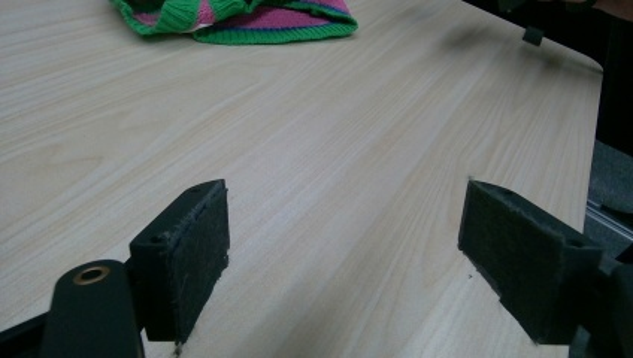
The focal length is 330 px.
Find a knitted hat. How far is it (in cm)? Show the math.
Location: (245, 18)
Edges: (126, 22), (354, 22)
Size in the image = 354 - 126 = 228 px
Actual size ≈ 19.0 cm
Distance = focal length * actual size / size in the image = 330 * 19.0 / 228 = 27.5 cm
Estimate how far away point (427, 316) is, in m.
0.147
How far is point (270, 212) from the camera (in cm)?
16.7
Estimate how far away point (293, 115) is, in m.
0.217
